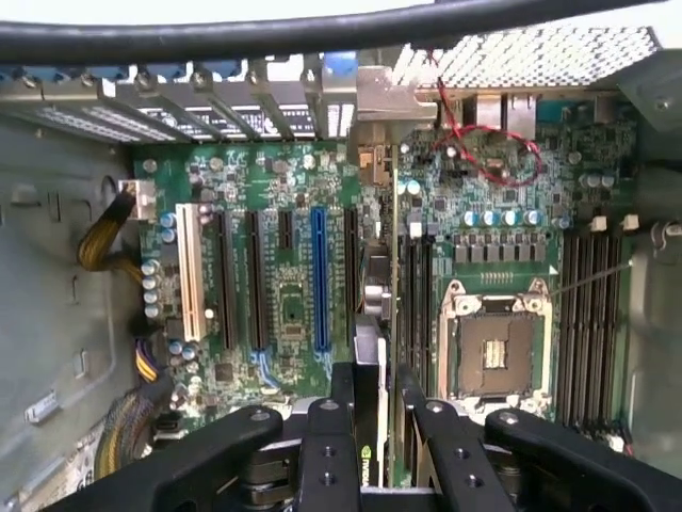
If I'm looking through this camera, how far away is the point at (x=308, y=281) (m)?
0.275m.

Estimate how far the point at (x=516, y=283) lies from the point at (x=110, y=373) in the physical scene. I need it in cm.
26.0cm.

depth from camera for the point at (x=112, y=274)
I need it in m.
0.252m.

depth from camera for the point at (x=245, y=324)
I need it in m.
0.277m.

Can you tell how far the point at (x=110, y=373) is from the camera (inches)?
9.7in.

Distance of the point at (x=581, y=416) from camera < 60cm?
Yes.

